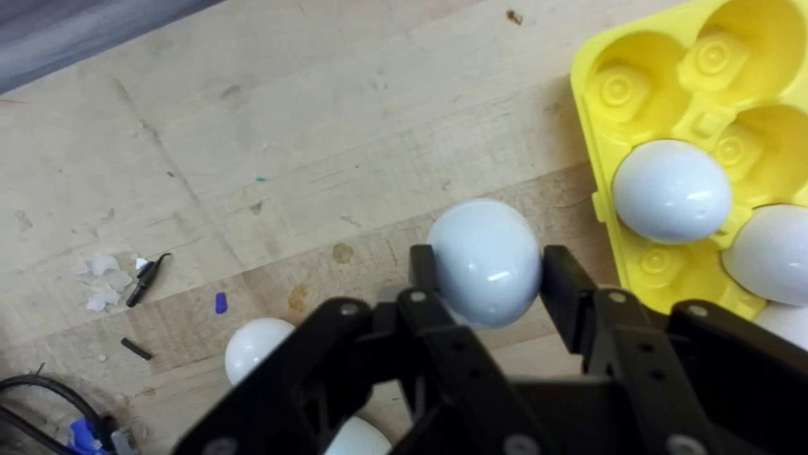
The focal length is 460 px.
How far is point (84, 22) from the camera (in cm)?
24.1
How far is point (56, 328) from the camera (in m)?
0.293
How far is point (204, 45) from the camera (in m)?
0.240
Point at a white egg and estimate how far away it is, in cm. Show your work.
Position in the image: (485, 259)
Edges: (470, 200), (506, 325)
Size in the image = √((506 − 470)² + (325 − 200)²) = 130 px
Physical size ≈ 5.0 cm
Distance from the camera = focal length × physical size / size in the image = 460 × 5.0 / 130 = 17.7 cm
